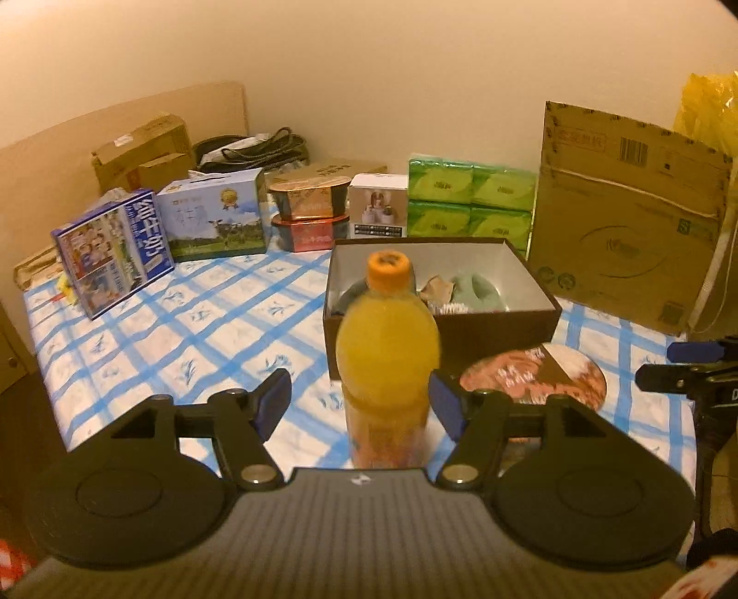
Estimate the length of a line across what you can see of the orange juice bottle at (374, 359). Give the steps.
Actual size: about 8.3 cm
Edge pixels: (336, 359), (439, 359)
Size in the image = 439 - 336 = 103 px
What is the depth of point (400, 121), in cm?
122.3
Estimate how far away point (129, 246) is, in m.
0.683
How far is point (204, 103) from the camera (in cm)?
143.3
